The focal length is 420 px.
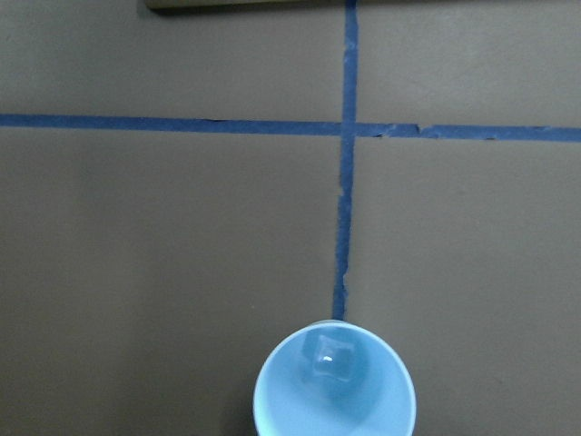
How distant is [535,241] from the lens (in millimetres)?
280

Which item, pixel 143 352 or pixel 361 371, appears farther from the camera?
pixel 143 352

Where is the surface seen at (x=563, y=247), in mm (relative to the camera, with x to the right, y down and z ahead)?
(180, 20, 278)

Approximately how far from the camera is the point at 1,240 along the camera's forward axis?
0.31m

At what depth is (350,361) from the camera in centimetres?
27.5

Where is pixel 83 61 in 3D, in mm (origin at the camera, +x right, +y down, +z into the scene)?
(-156, -117, 315)

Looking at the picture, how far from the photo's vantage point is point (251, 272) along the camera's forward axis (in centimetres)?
29.2

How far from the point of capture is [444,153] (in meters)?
0.29

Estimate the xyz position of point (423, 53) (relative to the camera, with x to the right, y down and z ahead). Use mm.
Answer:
(93, -115, 296)

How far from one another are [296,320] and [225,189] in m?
0.10

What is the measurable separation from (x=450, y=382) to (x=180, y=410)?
0.18 meters

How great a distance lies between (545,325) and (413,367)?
9.0 cm

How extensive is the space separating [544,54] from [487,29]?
43 millimetres

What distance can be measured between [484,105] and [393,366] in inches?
7.43

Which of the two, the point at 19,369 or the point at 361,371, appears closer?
the point at 361,371

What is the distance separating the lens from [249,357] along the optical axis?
0.940 feet

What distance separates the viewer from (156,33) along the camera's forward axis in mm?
313

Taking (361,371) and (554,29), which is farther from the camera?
(554,29)

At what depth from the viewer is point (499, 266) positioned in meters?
0.28

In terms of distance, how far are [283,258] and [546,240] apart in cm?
17.6

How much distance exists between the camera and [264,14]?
1.009 ft
